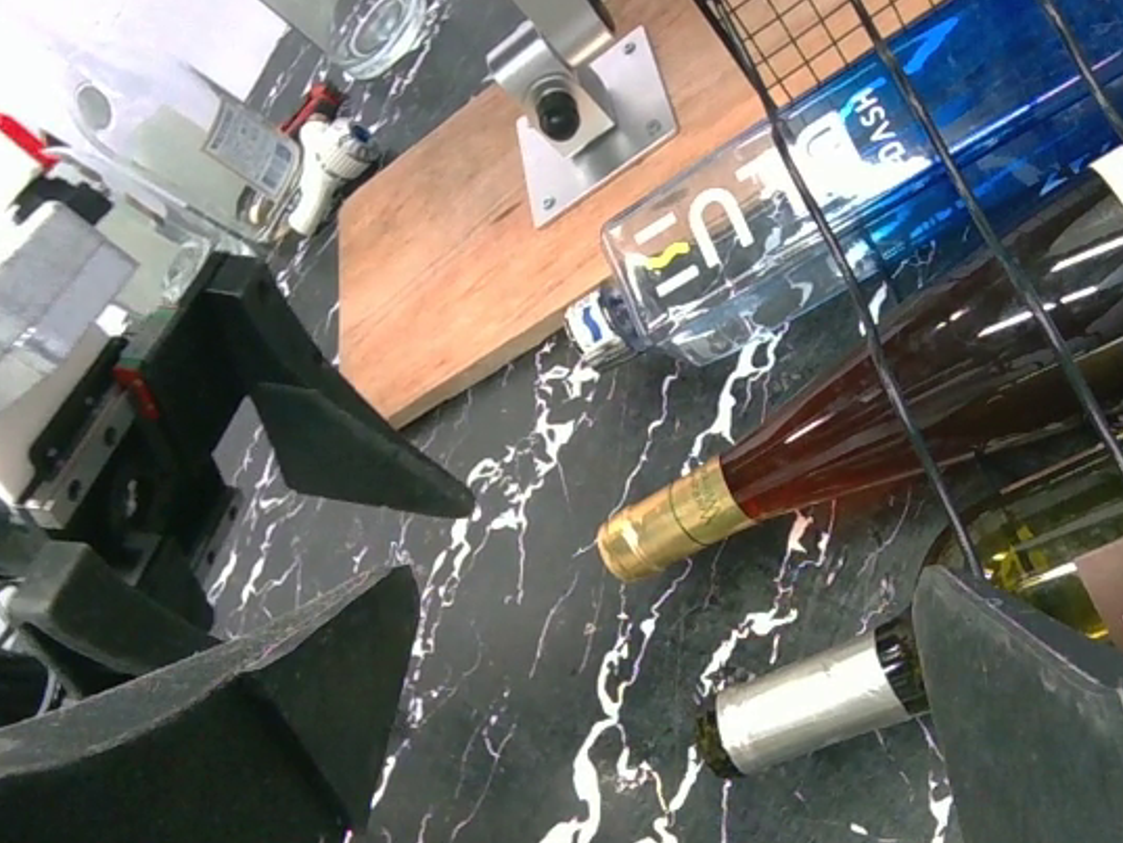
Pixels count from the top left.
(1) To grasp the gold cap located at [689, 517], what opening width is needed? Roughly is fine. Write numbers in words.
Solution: Three centimetres
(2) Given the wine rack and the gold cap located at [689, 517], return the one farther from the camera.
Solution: The wine rack
